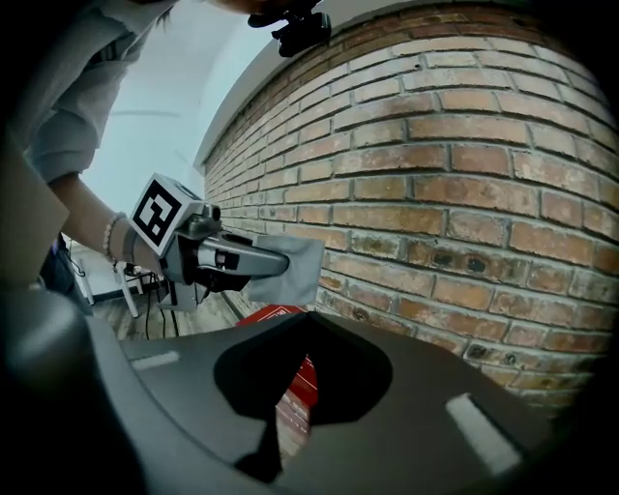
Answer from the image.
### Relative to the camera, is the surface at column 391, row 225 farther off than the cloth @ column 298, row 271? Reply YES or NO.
YES

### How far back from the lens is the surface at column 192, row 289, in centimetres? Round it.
About 14 cm from the camera.

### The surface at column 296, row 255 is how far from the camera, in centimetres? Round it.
19 cm, roughly.

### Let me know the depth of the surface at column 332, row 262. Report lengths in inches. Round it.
Roughly 15 in.

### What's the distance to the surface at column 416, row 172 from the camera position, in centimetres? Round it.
It's 21 cm away.

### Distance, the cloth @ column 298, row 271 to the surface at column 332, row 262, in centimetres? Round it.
Approximately 19 cm.

